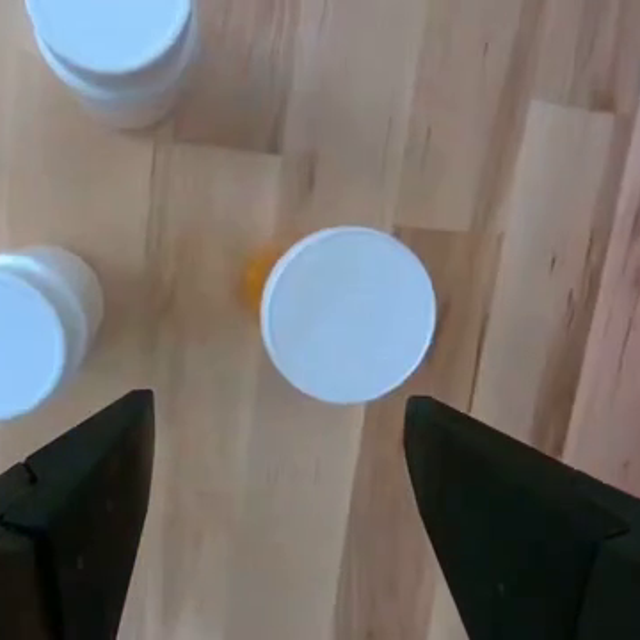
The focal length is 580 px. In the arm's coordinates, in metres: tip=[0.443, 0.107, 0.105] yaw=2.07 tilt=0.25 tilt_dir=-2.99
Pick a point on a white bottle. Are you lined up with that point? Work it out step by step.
White bottle: pixel (116, 43)
Going straight down, the gripper lands at: (242, 347)
Error right in the picture ~ -0.034 m
Error up in the picture ~ 0.078 m
Picture right, in the arm's axes = (cos(yaw), sin(yaw)) = (cos(2.07), sin(2.07)) = (-0.479, 0.878)
Picture up, in the arm's axes = (-sin(yaw), cos(yaw)) = (-0.878, -0.479)
Move = error right * picture right + error up * picture up = -0.034 * (-0.479, 0.878) + 0.078 * (-0.878, -0.479) = (-0.052, -0.067) m
Target = tip + move = (0.443, 0.107) + (-0.052, -0.067) = (0.391, 0.040) m
Distance to move = sqrt((-0.052)**2 + (-0.067)**2) = 0.085 m
Lined up (within 0.02 m)? 0.085 >= 0.02, so no
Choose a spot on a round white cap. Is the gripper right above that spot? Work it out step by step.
Round white cap: pixel (349, 303)
Going straight down, the gripper lands at: (242, 347)
Error right in the picture ~ 0.020 m
Error up in the picture ~ 0.021 m
Picture right, in the arm's axes = (cos(yaw), sin(yaw)) = (cos(2.07), sin(2.07)) = (-0.479, 0.878)
Picture up, in the arm's axes = (-sin(yaw), cos(yaw)) = (-0.878, -0.479)
Move = error right * picture right + error up * picture up = 0.020 * (-0.479, 0.878) + 0.021 * (-0.878, -0.479) = (-0.028, 0.008) m
Target = tip + move = (0.443, 0.107) + (-0.028, 0.008) = (0.415, 0.115) m
Distance to move = sqrt((-0.028)**2 + 0.008**2) = 0.029 m
Lined up (within 0.02 m)? 0.029 >= 0.02, so no
